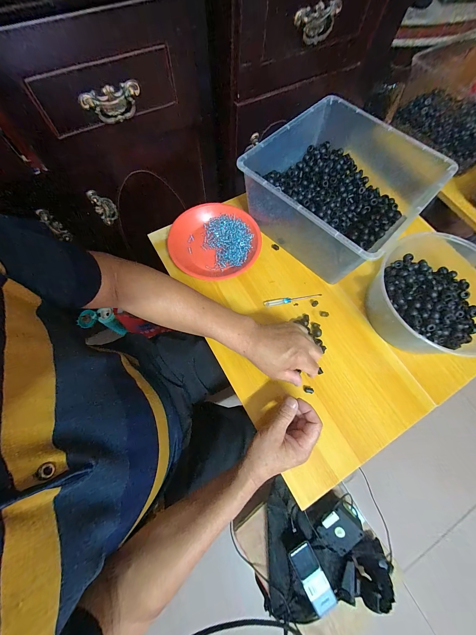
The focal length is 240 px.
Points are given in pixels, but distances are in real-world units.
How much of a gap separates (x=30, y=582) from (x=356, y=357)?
493 millimetres

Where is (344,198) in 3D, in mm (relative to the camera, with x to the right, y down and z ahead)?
(257, -287, 575)

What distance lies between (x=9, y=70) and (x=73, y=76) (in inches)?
2.78

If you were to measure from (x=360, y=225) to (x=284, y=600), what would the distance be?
0.866 meters

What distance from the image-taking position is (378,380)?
17.85 inches

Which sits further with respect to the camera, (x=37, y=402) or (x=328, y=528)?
(x=328, y=528)

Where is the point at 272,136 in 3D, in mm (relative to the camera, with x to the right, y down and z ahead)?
(68, -358, 471)

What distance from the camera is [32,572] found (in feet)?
0.553

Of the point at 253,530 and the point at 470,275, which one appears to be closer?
the point at 470,275

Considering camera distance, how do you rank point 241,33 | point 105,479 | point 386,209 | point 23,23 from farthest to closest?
1. point 386,209
2. point 241,33
3. point 23,23
4. point 105,479

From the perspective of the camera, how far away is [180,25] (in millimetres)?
352

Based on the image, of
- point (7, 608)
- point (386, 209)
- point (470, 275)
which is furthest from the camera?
point (386, 209)

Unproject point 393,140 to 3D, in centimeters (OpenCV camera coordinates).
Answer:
(32.8, -37.2, 50.1)

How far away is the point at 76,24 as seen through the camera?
0.300m

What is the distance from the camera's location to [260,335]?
0.369m

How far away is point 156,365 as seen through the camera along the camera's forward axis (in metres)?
0.488

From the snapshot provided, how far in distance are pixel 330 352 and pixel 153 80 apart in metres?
0.547

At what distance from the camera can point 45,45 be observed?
0.986 ft

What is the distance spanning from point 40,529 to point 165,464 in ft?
0.668

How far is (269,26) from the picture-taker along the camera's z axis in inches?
14.97

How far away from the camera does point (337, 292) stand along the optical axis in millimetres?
513

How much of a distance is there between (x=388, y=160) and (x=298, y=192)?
0.208 metres

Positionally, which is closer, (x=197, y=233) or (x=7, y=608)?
(x=7, y=608)
